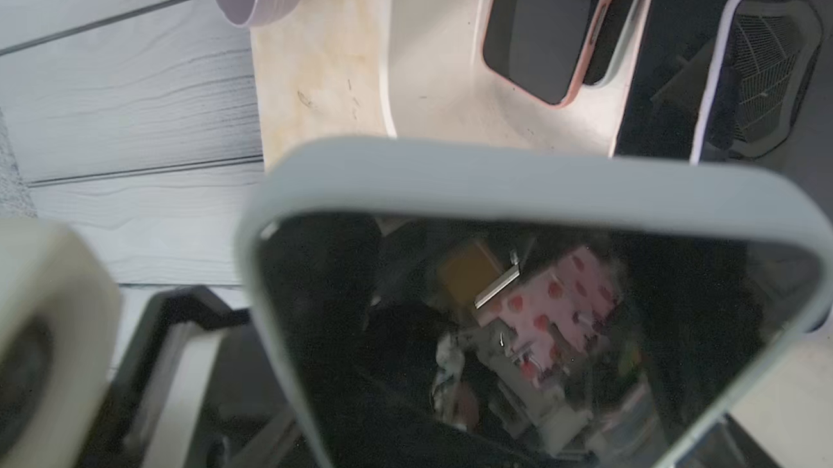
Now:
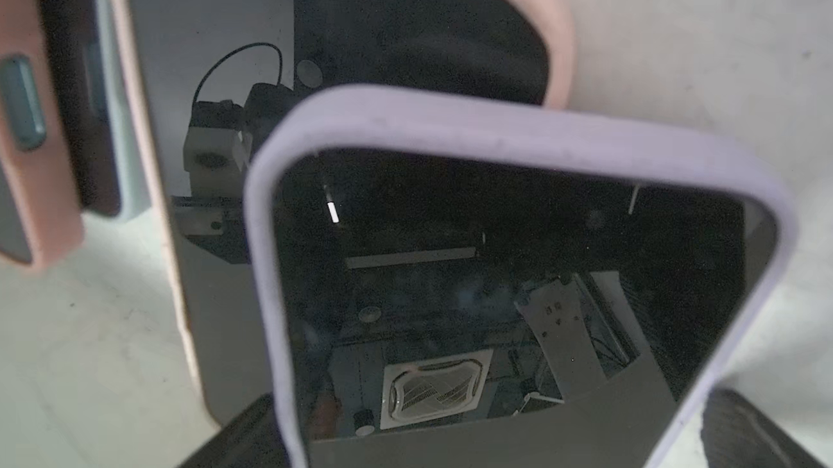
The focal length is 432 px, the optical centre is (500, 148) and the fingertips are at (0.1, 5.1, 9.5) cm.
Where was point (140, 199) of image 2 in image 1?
[618, 63]
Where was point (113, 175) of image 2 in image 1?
[610, 49]
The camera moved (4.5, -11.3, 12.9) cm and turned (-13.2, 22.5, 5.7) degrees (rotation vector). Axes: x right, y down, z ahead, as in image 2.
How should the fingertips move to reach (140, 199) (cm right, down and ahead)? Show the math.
Match in image 1: (618, 63)
Lens distortion: small
Corrected for the turn = (618, 63) rotated by (13.2, -22.5, -5.7) degrees = (432, -48)
Disparity in x = 432 - 140 = 292 px
Pixels from centre = 432 - 500 = -68 px
Depth = (focal length * move right - pixels from centre * move ahead) / disparity = (432 * 4.5 - (-68) * 12.9) / 292 = (1944 - (-877.2)) / 292 = 2821.2 / 292 = 9.7 cm
Right of the camera = (x - centre x) * depth / focal length = (140 - 500) * 9.7 / 432 = -8.1 cm
Down from the camera = (y - centre y) * depth / focal length = (199 - 148) * 9.7 / 432 = 1.1 cm
Offset = (right, down, depth) - fingertips = (-8.1, 1.1, 9.7) - (0.1, 5.1, 9.5) = (-8.2, -4.0, 0.2) cm
Between the fingers? no
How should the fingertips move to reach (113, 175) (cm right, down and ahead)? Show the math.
Match in image 1: (610, 49)
Lens distortion: small
Corrected for the turn = (610, 49) rotated by (13.2, -22.5, -5.7) degrees = (423, -65)
Disparity in x = 423 - 113 = 310 px
Pixels from centre = 423 - 500 = -77 px
Depth = (focal length * move right - pixels from centre * move ahead) / disparity = (432 * 4.5 - (-77) * 12.9) / 310 = (1944 - (-993.3)) / 310 = 2937.3 / 310 = 9.5 cm
Right of the camera = (x - centre x) * depth / focal length = (113 - 500) * 9.5 / 432 = -8.5 cm
Down from the camera = (y - centre y) * depth / focal length = (175 - 148) * 9.5 / 432 = 0.6 cm
Offset = (right, down, depth) - fingertips = (-8.5, 0.6, 9.5) - (0.1, 5.1, 9.5) = (-8.6, -4.5, 0.0) cm
Between the fingers? no
